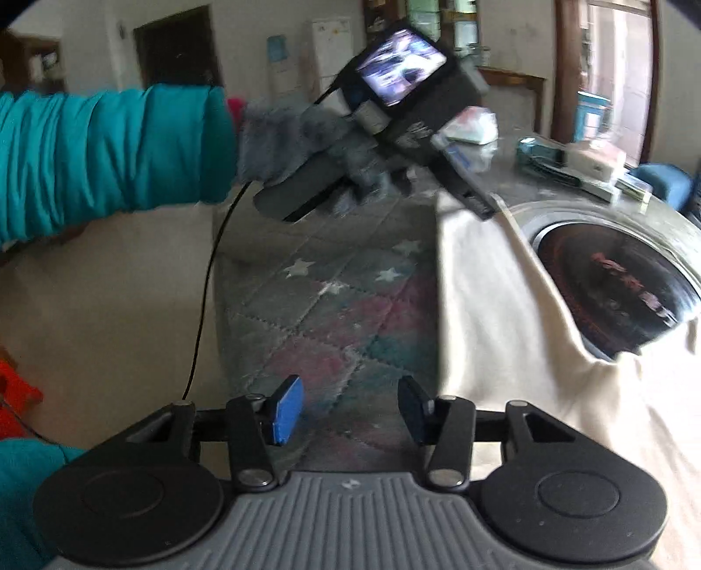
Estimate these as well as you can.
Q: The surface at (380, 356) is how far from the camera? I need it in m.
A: 0.194 meters.
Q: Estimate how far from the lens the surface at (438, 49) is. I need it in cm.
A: 14.2 centimeters.
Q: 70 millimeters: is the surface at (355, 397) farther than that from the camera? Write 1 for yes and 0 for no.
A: 1
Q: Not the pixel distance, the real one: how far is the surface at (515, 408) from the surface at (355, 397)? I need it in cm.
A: 10.4 centimeters.
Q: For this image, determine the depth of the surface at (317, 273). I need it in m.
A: 0.257 meters.
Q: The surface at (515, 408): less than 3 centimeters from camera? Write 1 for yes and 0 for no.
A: 0
